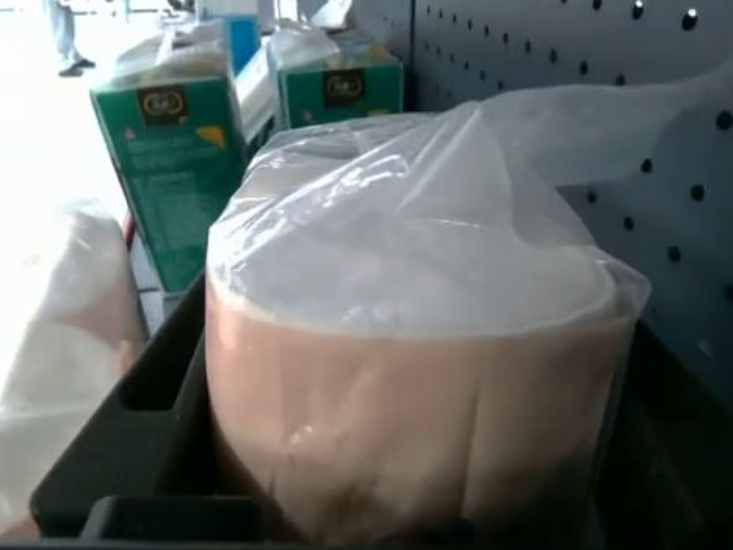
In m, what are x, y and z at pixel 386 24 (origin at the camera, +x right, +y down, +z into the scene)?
(0.020, -0.258, 0.521)

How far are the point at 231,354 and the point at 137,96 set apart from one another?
0.369 metres

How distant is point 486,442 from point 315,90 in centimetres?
38.4

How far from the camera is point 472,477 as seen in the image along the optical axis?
7.7 centimetres

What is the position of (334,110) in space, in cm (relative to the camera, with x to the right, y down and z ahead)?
(-2.7, -13.8, 42.5)

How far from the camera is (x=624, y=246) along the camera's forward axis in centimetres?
23.3

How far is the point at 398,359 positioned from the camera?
0.228ft

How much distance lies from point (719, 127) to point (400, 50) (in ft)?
1.150

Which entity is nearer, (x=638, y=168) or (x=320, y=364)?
(x=320, y=364)

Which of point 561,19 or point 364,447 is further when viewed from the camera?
point 561,19

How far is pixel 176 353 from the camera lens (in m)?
0.097

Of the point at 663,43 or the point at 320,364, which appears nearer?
the point at 320,364

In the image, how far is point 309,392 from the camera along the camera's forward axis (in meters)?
0.074

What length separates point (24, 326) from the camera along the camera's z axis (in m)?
0.164

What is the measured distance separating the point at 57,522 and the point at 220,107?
38.0 cm

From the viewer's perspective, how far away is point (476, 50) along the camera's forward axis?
14.05 inches

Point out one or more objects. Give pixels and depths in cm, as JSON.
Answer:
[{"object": "pack", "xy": [417, 356], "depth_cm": 6.9}]

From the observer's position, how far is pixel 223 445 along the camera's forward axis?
3.33 inches
